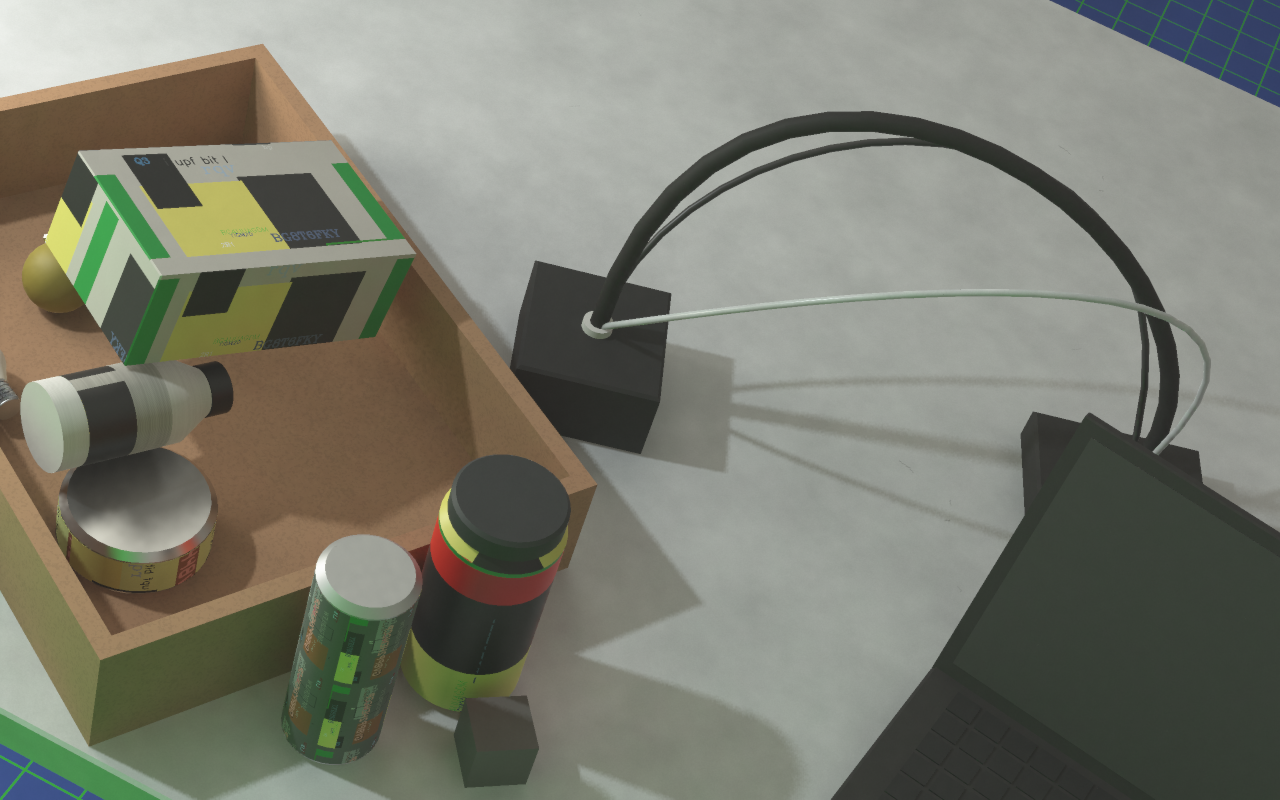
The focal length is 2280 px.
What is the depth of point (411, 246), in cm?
137.3
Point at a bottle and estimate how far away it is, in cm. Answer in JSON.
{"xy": [119, 410], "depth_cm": 121.8}
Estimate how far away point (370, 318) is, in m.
1.330
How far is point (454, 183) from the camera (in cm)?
153.6
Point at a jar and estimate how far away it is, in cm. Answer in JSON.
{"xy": [486, 580], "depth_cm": 115.6}
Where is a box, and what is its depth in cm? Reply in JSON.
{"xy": [226, 248], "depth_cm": 123.5}
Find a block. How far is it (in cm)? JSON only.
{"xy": [496, 741], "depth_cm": 119.4}
